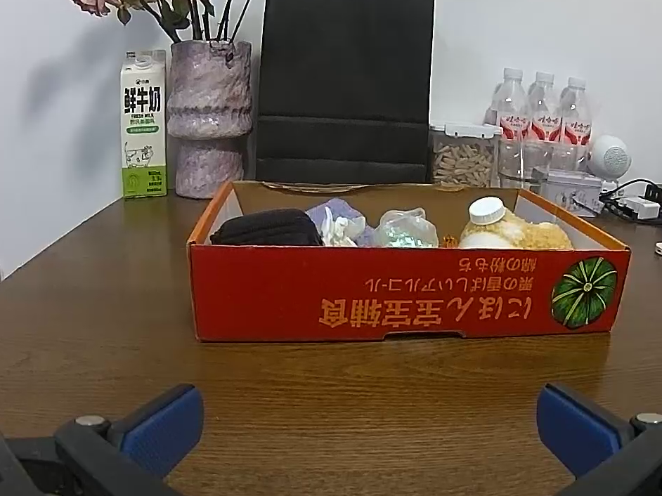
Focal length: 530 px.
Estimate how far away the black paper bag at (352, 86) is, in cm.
78.9
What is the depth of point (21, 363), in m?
0.306
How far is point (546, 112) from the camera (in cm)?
86.1
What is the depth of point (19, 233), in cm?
88.3
